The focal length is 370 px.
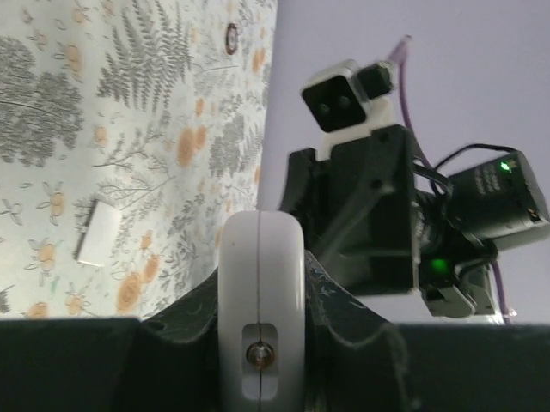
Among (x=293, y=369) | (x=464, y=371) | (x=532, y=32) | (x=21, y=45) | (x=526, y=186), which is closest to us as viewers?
(x=464, y=371)

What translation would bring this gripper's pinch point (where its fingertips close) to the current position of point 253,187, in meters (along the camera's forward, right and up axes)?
(0.637, -0.044, 0.059)

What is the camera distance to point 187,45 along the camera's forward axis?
1.269 ft

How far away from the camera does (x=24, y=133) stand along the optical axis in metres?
0.215

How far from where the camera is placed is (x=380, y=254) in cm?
21.3

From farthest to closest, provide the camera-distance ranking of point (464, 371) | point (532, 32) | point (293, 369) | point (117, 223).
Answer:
point (532, 32) > point (117, 223) > point (293, 369) > point (464, 371)

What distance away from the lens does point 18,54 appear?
0.202m

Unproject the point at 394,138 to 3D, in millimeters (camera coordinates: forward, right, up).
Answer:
(220, 72, 40)

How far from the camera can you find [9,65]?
0.198 m

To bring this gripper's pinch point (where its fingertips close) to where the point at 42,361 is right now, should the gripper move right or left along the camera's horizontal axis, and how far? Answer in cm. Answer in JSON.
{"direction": "left", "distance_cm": 1.9}

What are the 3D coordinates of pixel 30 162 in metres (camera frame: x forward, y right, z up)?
(0.223, -0.148, 0.026)

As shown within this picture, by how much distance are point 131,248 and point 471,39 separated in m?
0.683

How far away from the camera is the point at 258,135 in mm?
740

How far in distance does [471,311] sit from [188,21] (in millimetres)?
391

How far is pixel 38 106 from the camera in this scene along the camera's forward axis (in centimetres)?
22.1

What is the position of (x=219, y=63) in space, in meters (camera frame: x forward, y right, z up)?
(0.481, -0.072, 0.185)

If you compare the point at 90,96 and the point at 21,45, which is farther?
the point at 90,96

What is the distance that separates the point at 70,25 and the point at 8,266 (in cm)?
15.5

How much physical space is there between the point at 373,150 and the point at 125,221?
0.749 feet

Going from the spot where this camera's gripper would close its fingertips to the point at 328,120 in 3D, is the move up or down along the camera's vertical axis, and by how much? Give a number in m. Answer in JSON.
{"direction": "up", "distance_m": 0.084}

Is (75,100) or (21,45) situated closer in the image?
(21,45)

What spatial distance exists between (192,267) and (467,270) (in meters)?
0.352

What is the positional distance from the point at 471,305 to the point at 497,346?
1.102ft

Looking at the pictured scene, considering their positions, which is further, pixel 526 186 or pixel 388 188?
pixel 526 186

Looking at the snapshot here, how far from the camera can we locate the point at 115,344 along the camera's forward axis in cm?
3.5

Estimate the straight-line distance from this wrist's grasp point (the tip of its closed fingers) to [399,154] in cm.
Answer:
11.4

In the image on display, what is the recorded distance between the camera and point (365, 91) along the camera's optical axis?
25.8 cm
